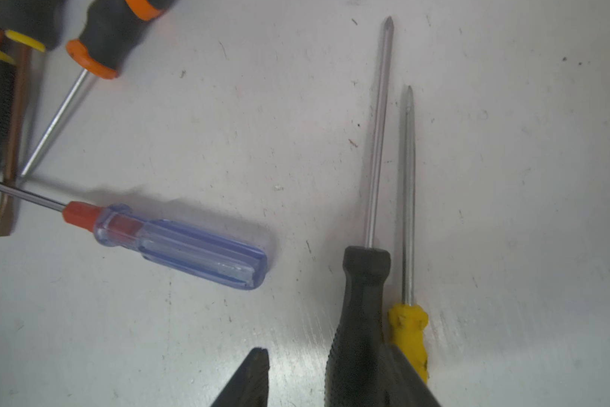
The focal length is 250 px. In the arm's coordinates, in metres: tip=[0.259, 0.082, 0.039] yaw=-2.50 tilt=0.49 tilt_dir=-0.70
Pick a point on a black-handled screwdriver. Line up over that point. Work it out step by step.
Black-handled screwdriver: at (356, 327)
Going straight down, the gripper lands at: (315, 324)
Error right in the image: about 0.019 m
Error up in the image: about 0.008 m
Image right, in the arm's axes = (cos(yaw), sin(yaw)) = (cos(-2.50), sin(-2.50)) = (-0.801, -0.598)
Image up, in the arm's axes = (-sin(yaw), cos(yaw)) = (0.598, -0.801)
Move = error right * image right + error up * image up = 0.019 * (-0.801, -0.598) + 0.008 * (0.598, -0.801) = (-0.010, -0.018) m
Target = tip + move = (0.259, 0.082) + (-0.010, -0.018) = (0.249, 0.064) m
Distance to move = sqrt((-0.010)^2 + (-0.018)^2) = 0.021 m
Lined up before moving (within 0.02 m)? 0.021 >= 0.02, so no
